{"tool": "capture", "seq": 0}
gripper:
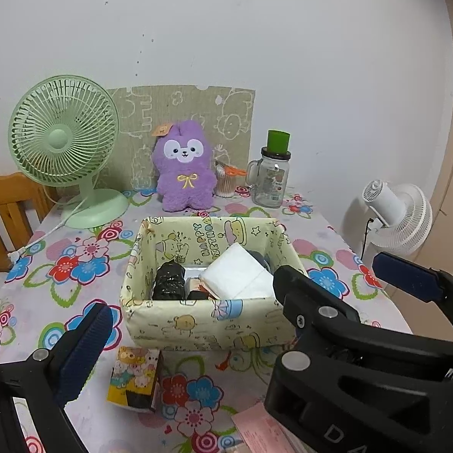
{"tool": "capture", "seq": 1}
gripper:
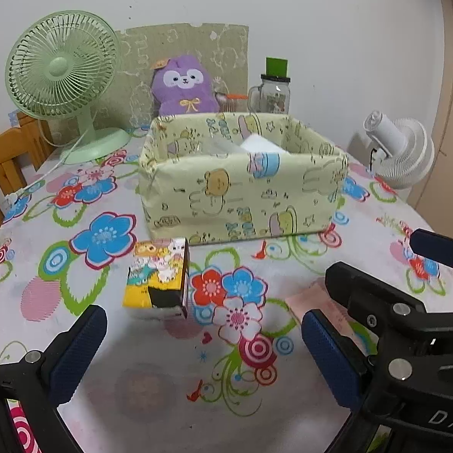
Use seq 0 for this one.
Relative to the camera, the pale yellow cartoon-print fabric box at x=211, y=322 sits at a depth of 21.2cm.
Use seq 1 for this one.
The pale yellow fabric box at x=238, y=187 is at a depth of 18.8cm.
